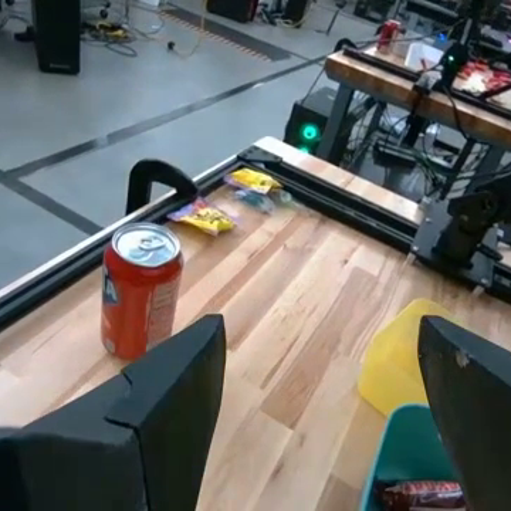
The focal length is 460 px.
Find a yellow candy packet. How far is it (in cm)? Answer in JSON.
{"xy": [199, 213], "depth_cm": 62.7}
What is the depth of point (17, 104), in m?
2.62
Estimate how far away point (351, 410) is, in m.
0.46
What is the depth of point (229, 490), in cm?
36.5
